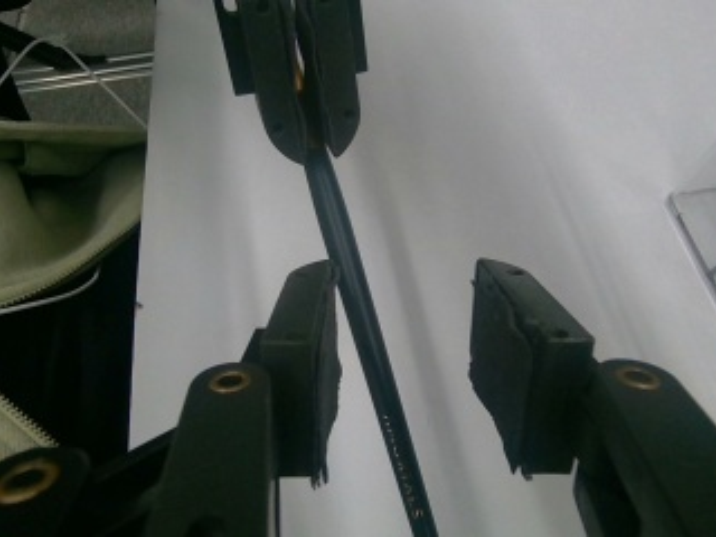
1. Need depth of point (526, 25) from the camera.
Options: 51 cm | 15 cm | 28 cm
28 cm
2. Please compute the straight-line distance between point (97, 421) and point (195, 164).
Options: 7 cm | 13 cm
13 cm
3. As seen in the photo, which lies farther from the camera: point (567, 88) or point (321, 130)?
Options: point (321, 130) | point (567, 88)
point (567, 88)
4. So how far away from us is point (195, 164) in this picture?
Options: 53 cm | 24 cm | 256 cm | 116 cm
24 cm
5. Depth of point (206, 278) from the viewer?
Options: 37 cm | 21 cm
21 cm
6. Compute the depth of point (97, 421) in camera coordinates.
Options: 45 cm | 23 cm | 89 cm
23 cm
7. How far from the camera would you say point (52, 410) is?
Options: 74 cm | 40 cm | 22 cm | 12 cm
22 cm
